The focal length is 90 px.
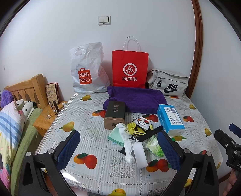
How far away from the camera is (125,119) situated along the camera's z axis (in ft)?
1.39

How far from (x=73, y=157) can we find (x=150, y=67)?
2.432 feet

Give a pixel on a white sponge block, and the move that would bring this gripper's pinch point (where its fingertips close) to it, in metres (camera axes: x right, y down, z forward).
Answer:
[140, 155], offset (0.063, 0.116, 0.110)

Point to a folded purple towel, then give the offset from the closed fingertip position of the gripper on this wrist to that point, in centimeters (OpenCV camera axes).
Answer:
[135, 98], offset (10.3, -7.0, 43.0)

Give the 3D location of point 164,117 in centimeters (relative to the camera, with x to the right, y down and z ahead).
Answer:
(19.5, 5.3, 36.0)

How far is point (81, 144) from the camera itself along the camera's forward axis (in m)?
0.31

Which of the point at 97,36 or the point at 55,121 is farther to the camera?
the point at 97,36

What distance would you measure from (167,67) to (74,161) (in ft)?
2.77

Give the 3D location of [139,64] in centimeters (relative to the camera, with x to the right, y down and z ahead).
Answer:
(12.6, -25.1, 53.3)

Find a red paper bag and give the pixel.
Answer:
(129, 69)

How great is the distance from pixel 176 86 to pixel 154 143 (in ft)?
1.61

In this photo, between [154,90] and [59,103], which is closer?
[154,90]

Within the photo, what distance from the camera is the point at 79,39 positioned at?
0.53 m

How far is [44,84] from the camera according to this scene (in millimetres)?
704

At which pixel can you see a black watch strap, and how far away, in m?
[152, 133], 0.318 m

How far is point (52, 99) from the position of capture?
2.502 ft

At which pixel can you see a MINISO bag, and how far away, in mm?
(89, 69), 481 mm

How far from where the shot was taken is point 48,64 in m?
0.62

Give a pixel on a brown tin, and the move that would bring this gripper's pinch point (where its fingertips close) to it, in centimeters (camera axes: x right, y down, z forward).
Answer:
[114, 115], offset (-1.6, 0.7, 22.4)

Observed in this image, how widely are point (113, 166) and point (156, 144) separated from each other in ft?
0.53

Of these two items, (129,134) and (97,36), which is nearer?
(129,134)

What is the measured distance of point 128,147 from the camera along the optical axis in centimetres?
28.1

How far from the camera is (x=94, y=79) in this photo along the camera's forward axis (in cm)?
52.1
